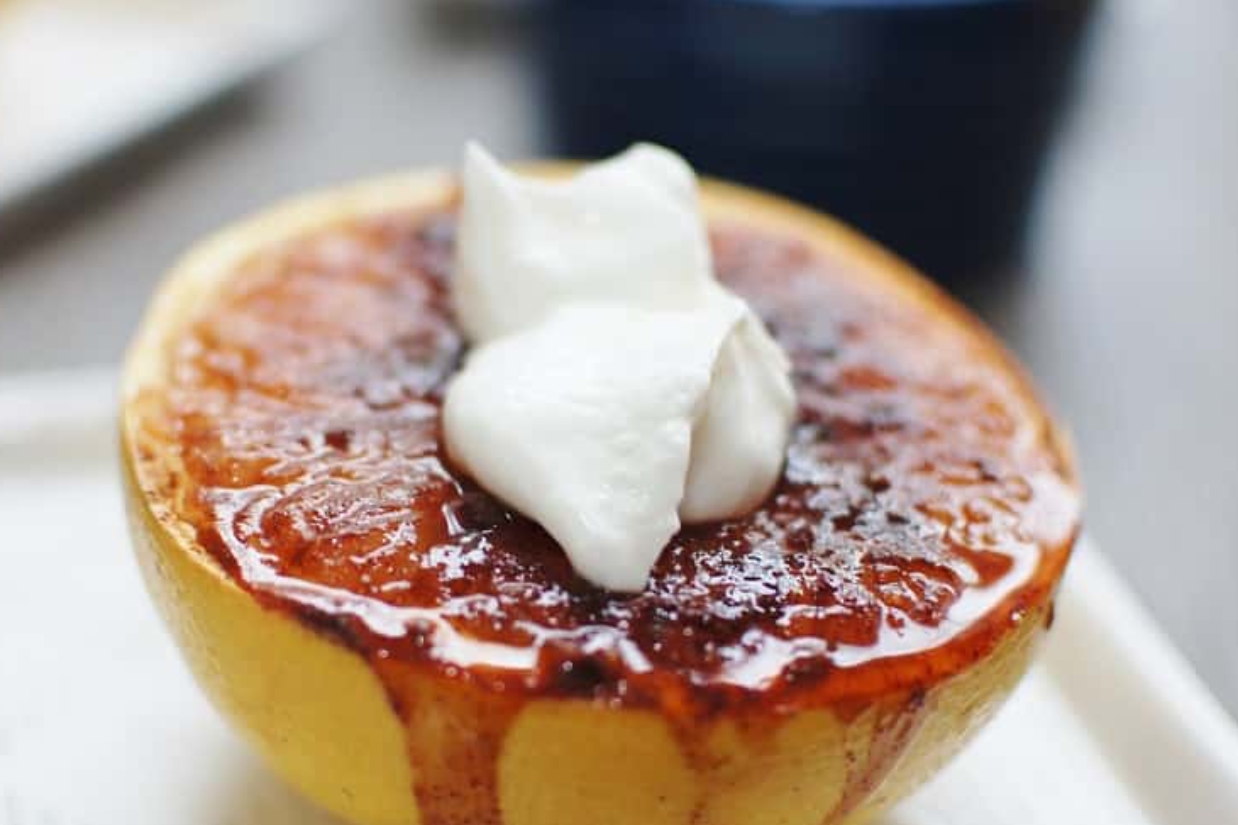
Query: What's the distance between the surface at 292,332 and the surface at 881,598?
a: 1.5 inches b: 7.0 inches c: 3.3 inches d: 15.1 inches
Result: c
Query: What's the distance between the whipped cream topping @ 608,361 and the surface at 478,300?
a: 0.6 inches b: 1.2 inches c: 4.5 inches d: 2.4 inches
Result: b
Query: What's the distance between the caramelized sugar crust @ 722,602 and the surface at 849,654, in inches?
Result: 0.6 inches
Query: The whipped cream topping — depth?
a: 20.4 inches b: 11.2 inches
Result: b
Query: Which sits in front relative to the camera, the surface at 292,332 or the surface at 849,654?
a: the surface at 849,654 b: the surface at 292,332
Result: a
